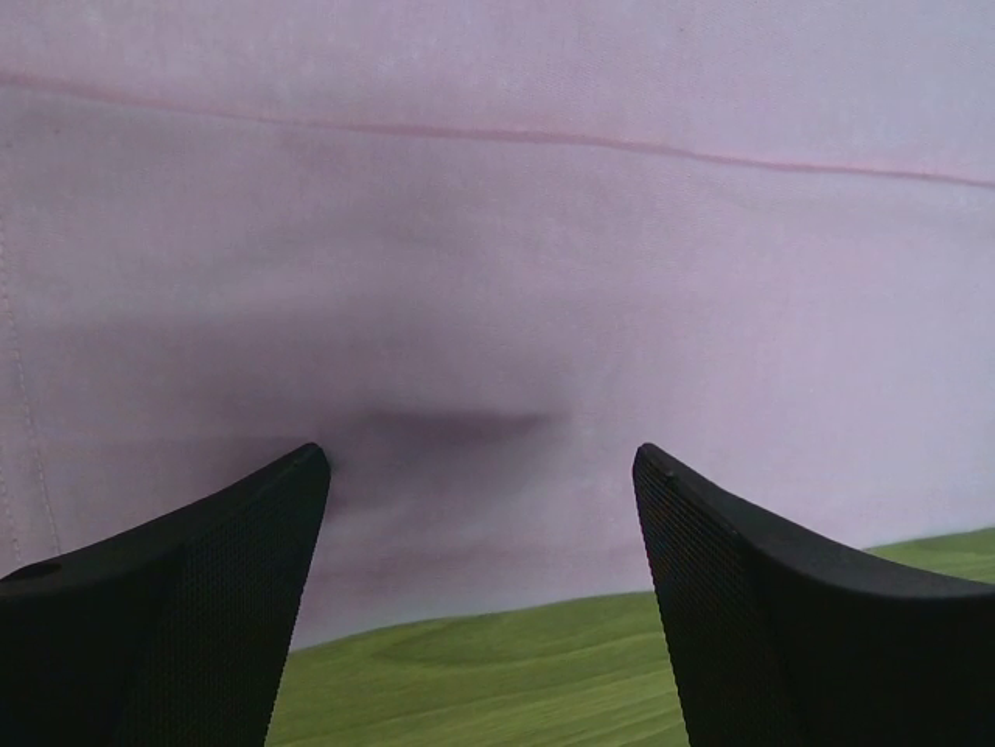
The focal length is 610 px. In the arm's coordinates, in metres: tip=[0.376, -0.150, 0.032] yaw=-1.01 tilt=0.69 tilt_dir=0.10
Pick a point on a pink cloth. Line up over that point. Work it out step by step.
Pink cloth: at (482, 248)
Going straight down, the gripper lands at: (458, 437)
Offset right in the image ≈ 0.006 m
Offset up in the image ≈ 0.049 m
Image right, in the arm's axes = (cos(yaw), sin(yaw)) = (cos(-1.01), sin(-1.01)) = (0.532, -0.847)
Image up, in the arm's axes = (-sin(yaw), cos(yaw)) = (0.847, 0.532)
Move = offset right × image right + offset up × image up = 0.006 × (0.532, -0.847) + 0.049 × (0.847, 0.532) = (0.045, 0.021) m
Goal = tip + move = (0.376, -0.150) + (0.045, 0.021) = (0.421, -0.129) m
Distance to move = √(0.045² + 0.021²) = 0.050 m
Lined up already (within 0.02 m)? 0.050 ≥ 0.02, so no
